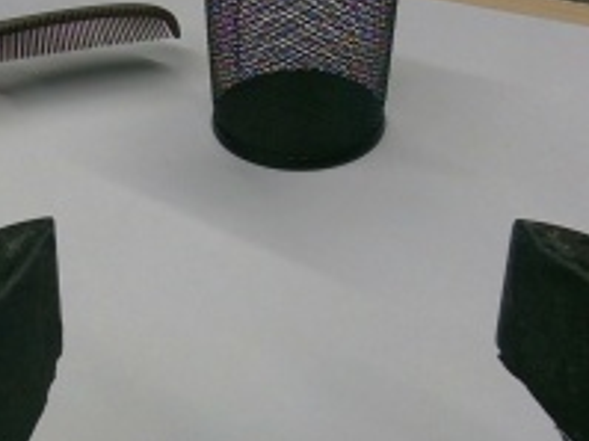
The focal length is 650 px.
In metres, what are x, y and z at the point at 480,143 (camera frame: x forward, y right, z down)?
(0.309, 0.085, -0.036)

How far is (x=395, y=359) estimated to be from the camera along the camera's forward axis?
0.215 meters

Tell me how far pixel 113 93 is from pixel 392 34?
152 mm

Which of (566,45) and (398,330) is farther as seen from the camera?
(566,45)

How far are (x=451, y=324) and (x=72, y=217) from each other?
6.09 inches

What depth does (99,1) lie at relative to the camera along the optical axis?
434 millimetres

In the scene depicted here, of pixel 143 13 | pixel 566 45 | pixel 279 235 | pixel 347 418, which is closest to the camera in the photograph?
pixel 347 418

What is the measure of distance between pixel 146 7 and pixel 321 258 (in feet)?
0.587

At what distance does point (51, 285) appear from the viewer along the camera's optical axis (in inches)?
3.36

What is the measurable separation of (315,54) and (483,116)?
11.2cm

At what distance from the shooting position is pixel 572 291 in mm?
84

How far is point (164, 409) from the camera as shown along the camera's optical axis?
196 millimetres

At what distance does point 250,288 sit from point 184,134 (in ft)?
0.351

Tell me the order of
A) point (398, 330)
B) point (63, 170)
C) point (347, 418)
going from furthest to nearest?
point (63, 170) → point (398, 330) → point (347, 418)

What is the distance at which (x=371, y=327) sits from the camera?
0.225 metres

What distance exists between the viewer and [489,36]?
0.394 meters

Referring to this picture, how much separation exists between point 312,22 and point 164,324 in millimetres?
125

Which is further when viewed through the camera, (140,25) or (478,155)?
(140,25)

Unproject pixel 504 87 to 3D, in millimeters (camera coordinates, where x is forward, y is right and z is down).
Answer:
(348, 108, -69)

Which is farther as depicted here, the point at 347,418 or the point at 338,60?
the point at 338,60

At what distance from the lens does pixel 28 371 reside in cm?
7.7

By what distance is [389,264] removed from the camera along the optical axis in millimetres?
247

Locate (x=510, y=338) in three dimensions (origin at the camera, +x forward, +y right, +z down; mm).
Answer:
(99, 32, 18)
